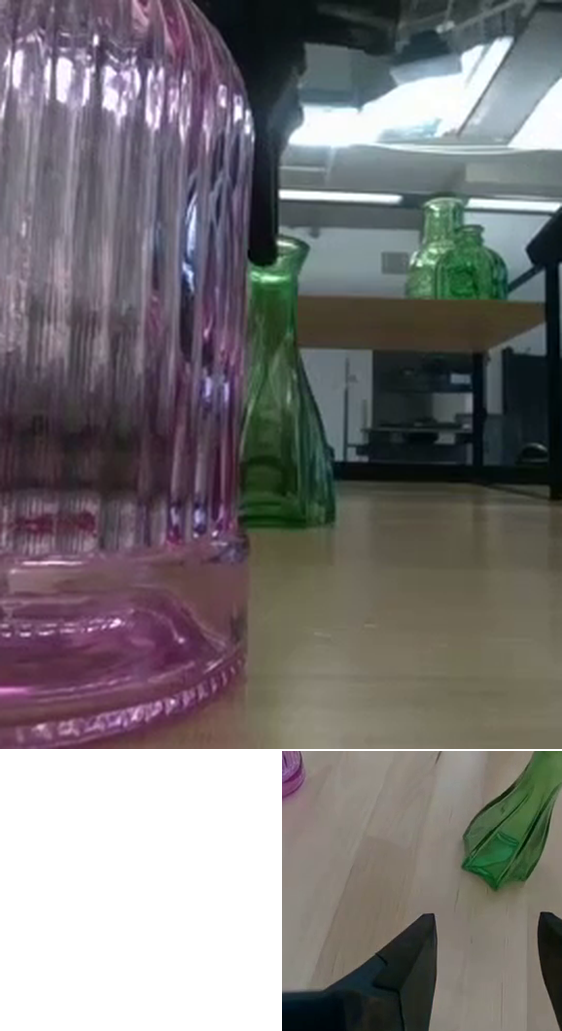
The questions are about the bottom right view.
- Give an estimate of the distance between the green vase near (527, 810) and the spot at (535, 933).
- Approximately 0.096 metres.
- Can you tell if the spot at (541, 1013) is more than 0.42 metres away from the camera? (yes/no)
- no
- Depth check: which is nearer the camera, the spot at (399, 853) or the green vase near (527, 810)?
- The green vase near (527, 810) is nearer the lens.
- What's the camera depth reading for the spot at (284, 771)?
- Close to 0.250 metres.
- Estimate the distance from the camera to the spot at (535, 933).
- Looks like 0.238 metres.
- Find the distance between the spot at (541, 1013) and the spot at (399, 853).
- Straight line: 0.157 metres.
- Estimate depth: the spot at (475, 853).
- About 0.243 metres.
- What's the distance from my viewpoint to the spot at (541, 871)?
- It's 0.268 metres away.
